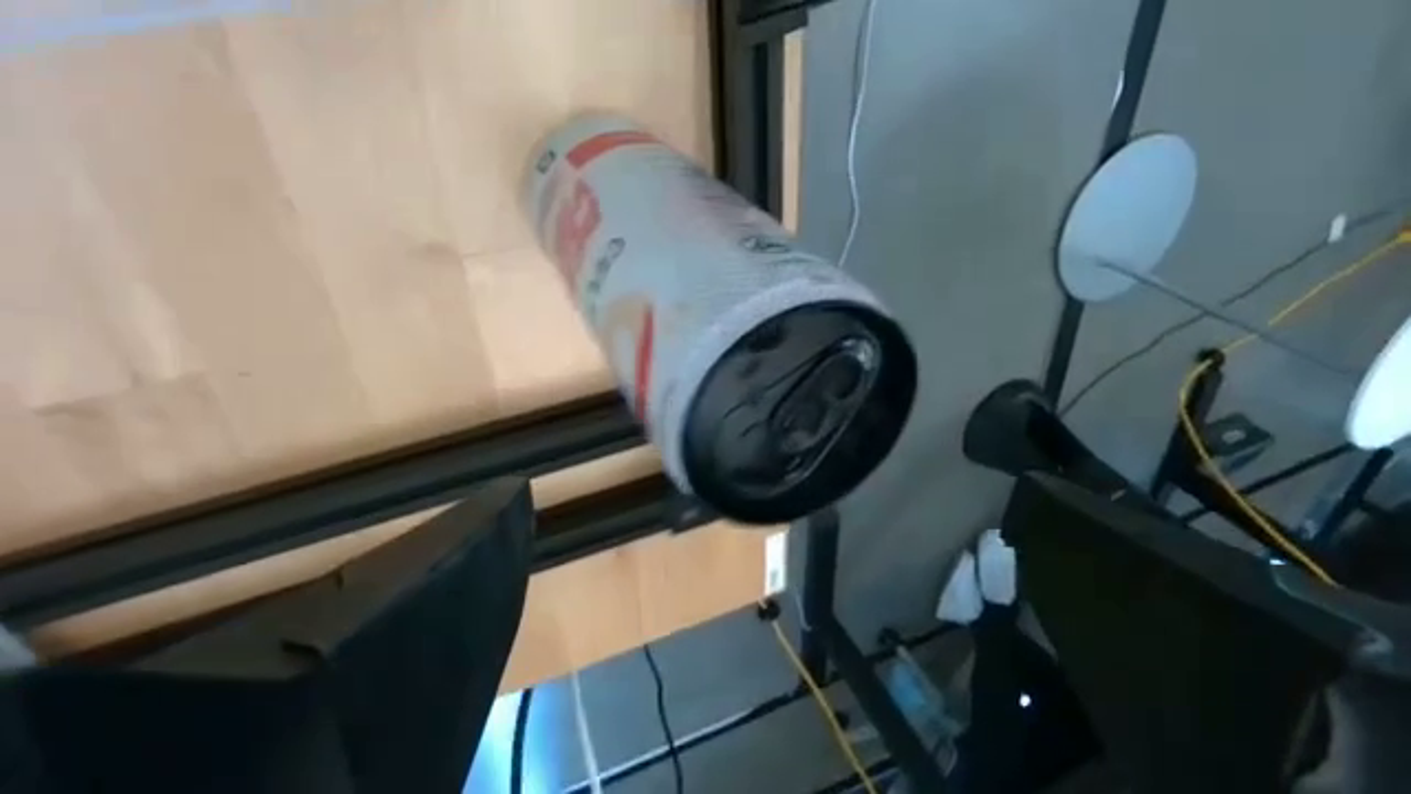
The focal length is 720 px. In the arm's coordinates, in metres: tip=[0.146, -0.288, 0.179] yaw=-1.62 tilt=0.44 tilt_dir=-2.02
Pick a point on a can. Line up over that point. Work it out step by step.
Can: at (761, 360)
Where the gripper would land: (654, 372)
Error right in the picture ~ 0.019 m
Error up in the picture ~ 0.005 m
Picture right, in the arm's axes = (cos(yaw), sin(yaw)) = (cos(-1.62), sin(-1.62)) = (-0.049, -0.999)
Picture up, in the arm's axes = (-sin(yaw), cos(yaw)) = (0.999, -0.049)
Move = error right * picture right + error up * picture up = 0.019 * (-0.049, -0.999) + 0.005 * (0.999, -0.049) = (0.004, -0.019) m
Goal = tip + move = (0.146, -0.288) + (0.004, -0.019) = (0.150, -0.307) m
Distance to move = sqrt(0.004**2 + (-0.019)**2) = 0.019 m
Lined up before moving (within 0.02 m)? 0.019 < 0.02, so yes
